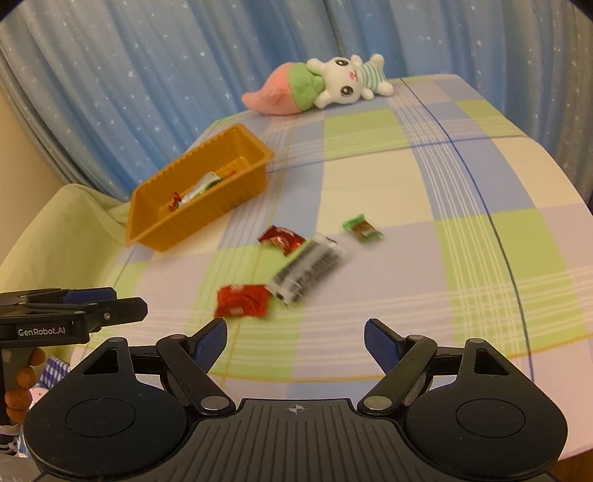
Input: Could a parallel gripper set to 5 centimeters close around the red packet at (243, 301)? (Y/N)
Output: Y
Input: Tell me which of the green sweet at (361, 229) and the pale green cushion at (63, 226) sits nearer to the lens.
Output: the green sweet
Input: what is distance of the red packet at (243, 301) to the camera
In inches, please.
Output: 11.4 inches
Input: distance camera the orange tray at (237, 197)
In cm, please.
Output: 42.8 centimeters
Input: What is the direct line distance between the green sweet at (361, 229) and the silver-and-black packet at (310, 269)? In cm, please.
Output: 7.8 centimeters
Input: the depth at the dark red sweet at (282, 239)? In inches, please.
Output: 13.3 inches
